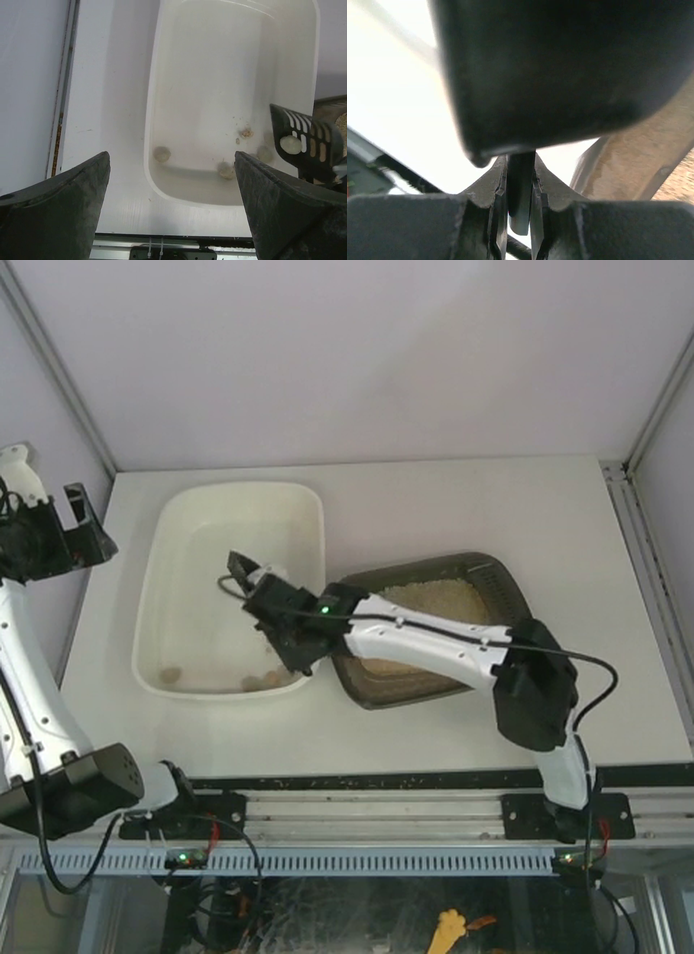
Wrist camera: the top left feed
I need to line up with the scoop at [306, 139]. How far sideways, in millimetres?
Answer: right 189 millimetres
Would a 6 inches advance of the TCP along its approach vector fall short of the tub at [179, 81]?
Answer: yes
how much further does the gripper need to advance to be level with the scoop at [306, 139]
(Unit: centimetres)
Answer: 9.8 centimetres
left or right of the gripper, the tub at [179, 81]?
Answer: right
